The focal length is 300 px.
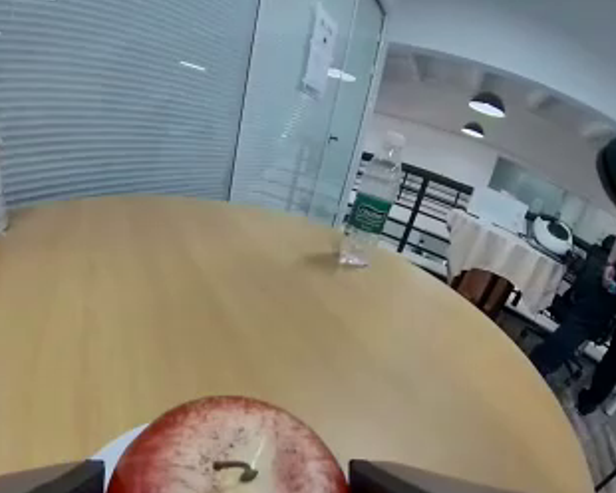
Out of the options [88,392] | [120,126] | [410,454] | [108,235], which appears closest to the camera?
[88,392]

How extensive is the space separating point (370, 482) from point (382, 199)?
19.01 inches

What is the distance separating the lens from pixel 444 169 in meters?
4.93

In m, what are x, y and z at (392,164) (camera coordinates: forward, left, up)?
(0.510, -0.138, 0.135)

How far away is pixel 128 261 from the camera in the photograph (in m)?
0.34

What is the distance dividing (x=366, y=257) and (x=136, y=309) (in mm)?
408

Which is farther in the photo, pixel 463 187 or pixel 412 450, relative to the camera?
pixel 463 187

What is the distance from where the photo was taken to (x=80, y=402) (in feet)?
0.47

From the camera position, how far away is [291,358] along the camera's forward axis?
256 millimetres

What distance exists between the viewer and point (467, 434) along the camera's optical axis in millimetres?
229

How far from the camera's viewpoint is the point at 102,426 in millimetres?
134

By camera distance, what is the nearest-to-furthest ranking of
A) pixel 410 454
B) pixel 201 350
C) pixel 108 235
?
pixel 410 454 → pixel 201 350 → pixel 108 235

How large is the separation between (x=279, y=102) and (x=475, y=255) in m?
1.59

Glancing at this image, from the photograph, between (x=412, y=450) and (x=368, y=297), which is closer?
(x=412, y=450)

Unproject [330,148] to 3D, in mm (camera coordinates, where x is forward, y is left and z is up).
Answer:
(2444, -191, 772)

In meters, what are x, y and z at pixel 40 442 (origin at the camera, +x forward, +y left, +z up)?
(0.105, 0.156, -0.110)

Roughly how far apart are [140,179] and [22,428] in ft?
2.97

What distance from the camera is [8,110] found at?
0.45m

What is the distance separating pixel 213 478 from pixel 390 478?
4.4cm

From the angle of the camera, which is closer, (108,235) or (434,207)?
(108,235)

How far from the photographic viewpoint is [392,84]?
183.45 inches

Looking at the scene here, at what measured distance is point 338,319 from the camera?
34.9 cm

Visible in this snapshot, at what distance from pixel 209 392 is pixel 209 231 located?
370mm
